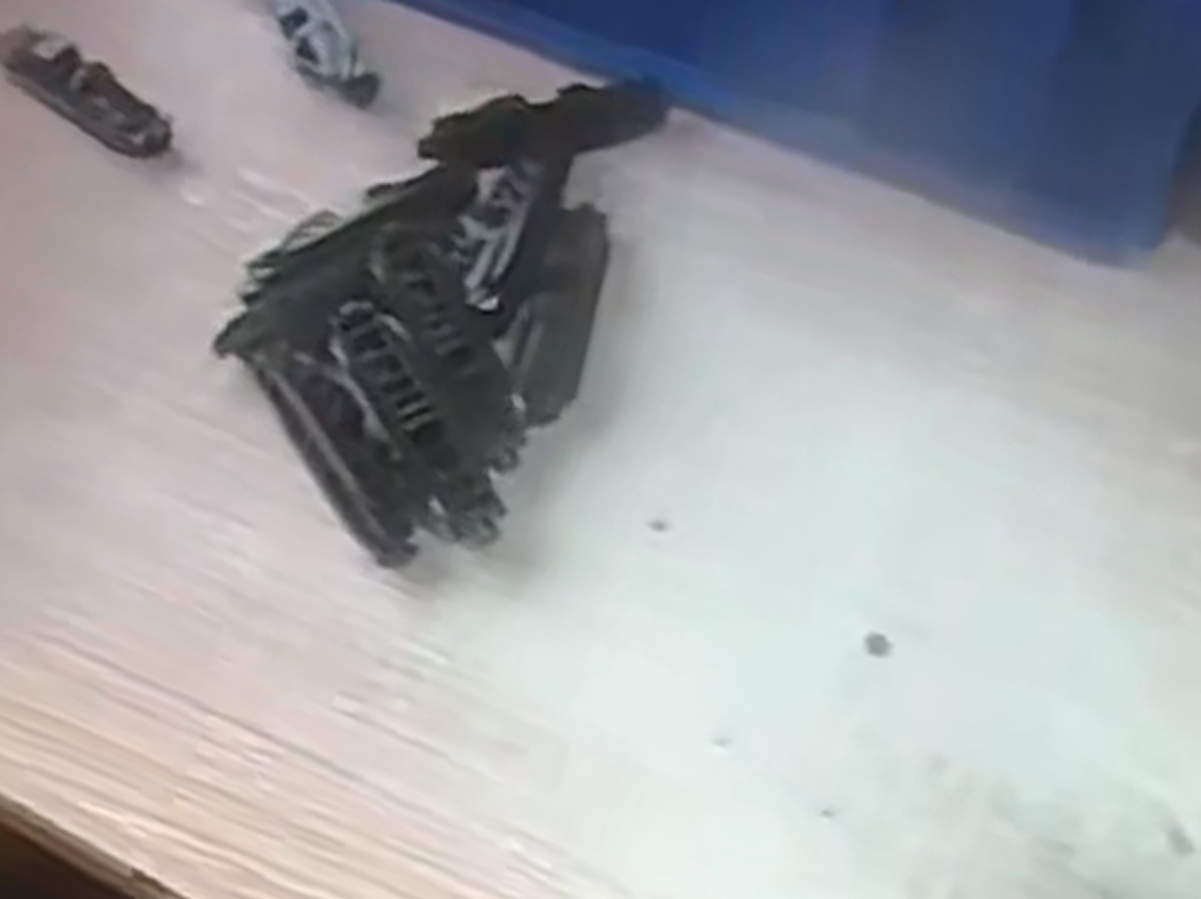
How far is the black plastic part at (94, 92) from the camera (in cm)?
52.9
